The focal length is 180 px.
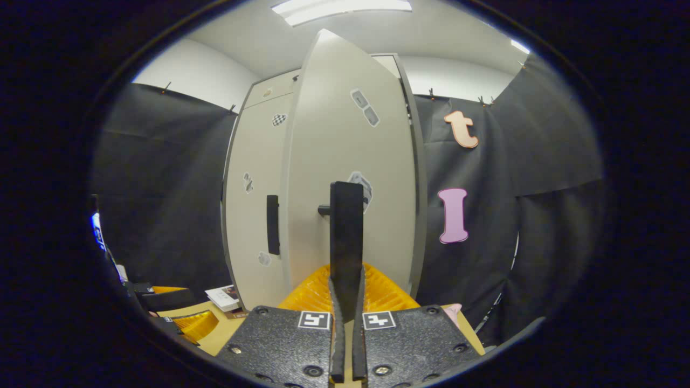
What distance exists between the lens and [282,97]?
40.2 cm

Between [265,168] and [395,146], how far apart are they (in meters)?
0.31

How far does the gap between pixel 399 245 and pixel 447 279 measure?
0.83 meters

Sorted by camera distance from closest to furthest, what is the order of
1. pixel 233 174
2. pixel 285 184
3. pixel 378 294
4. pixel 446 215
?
pixel 378 294 → pixel 285 184 → pixel 233 174 → pixel 446 215

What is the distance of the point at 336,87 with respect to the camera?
0.594ft

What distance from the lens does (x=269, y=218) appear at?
1.117ft

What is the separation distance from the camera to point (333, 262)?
114 millimetres

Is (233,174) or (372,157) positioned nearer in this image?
(372,157)

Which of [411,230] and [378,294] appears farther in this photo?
[411,230]

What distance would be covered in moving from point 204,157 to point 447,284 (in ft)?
5.71

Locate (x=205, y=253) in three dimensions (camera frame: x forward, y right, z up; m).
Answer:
(0.801, -0.935, -0.412)

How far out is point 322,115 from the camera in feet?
0.55

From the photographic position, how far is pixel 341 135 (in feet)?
0.59

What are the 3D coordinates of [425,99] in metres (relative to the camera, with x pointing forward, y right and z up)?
(0.829, 0.493, 0.697)

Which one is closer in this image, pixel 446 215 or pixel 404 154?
pixel 404 154

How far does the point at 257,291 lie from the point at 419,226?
0.49 m

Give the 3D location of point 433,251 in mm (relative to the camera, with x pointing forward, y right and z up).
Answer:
(771, 445, -311)

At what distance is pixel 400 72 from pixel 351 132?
1.105 feet

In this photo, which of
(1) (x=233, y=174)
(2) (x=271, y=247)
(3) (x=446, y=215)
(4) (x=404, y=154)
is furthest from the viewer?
(3) (x=446, y=215)

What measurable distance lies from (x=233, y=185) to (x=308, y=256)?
40.2 centimetres

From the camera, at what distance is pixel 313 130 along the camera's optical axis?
0.533 ft

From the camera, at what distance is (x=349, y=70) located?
0.20 m

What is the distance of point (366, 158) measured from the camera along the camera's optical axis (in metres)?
0.21
